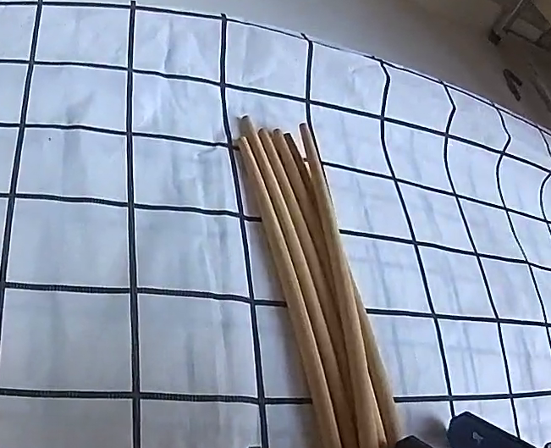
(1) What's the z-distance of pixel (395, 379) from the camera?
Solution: I'd estimate 20.8 cm.
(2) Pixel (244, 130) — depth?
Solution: Maybe 24.9 cm.
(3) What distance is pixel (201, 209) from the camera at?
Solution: Around 21.2 cm.
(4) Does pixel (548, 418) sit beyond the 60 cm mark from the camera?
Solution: no
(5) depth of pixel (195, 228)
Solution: About 20.6 cm.
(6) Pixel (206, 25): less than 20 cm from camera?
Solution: no
